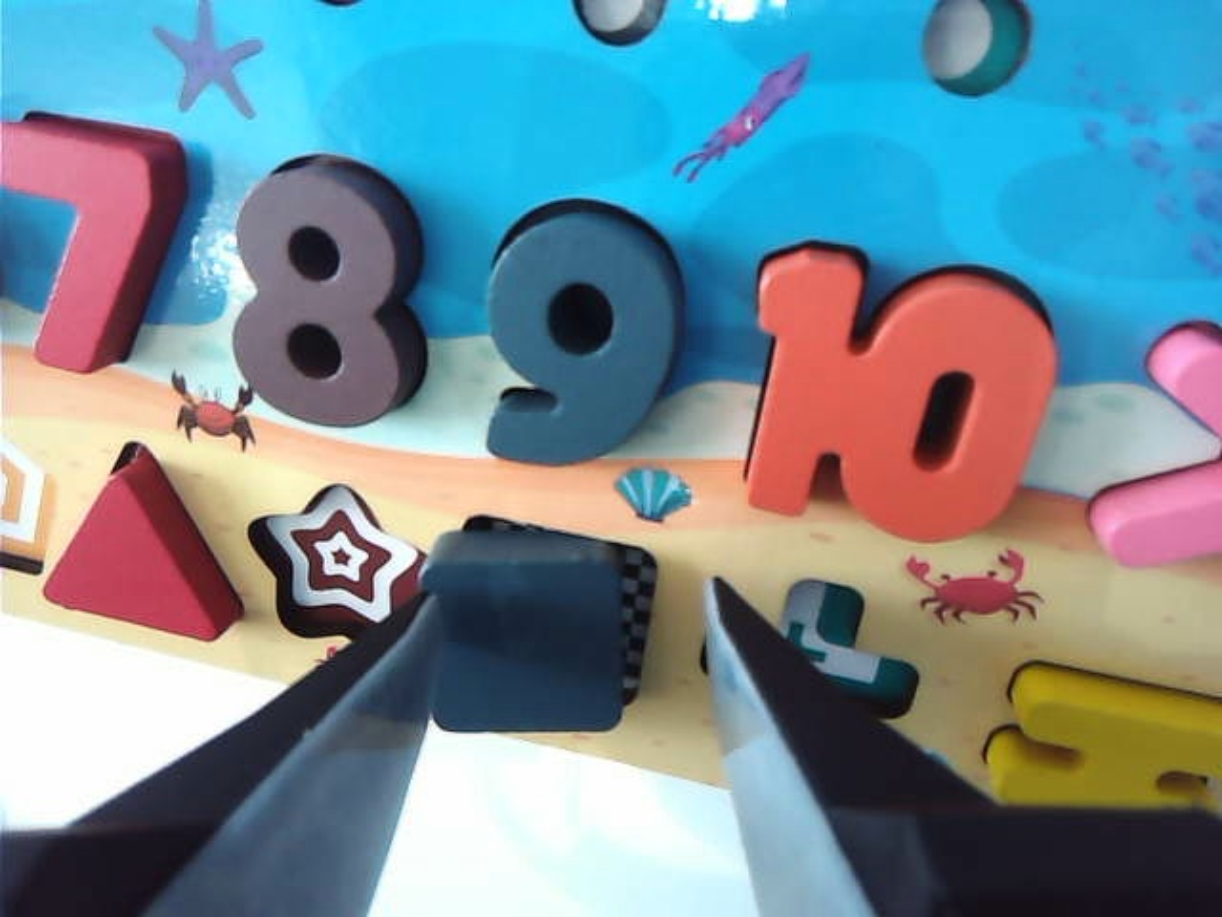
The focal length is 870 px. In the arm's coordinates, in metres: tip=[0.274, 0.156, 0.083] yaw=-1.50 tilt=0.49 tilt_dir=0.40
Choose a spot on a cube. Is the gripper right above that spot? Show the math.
Cube: pixel (529, 627)
Spot straight below the gripper: (571, 609)
Gap right in the image ~ -0.006 m
Gap up in the image ~ -0.004 m
Image right, in the arm's axes = (cos(yaw), sin(yaw)) = (cos(-1.50), sin(-1.50)) = (0.071, -0.997)
Image up, in the arm's axes = (-sin(yaw), cos(yaw)) = (0.997, 0.071)
Move = gap right * image right + gap up * image up = -0.006 * (0.071, -0.997) + (-0.004) * (0.997, 0.071) = (-0.004, 0.006) m
New position = tip + move = (0.274, 0.156) + (-0.004, 0.006) = (0.270, 0.162) m
Distance to move = sqrt((-0.004)**2 + 0.006**2) = 0.007 m
Lined up (within 0.02 m)? 0.007 < 0.02, so yes
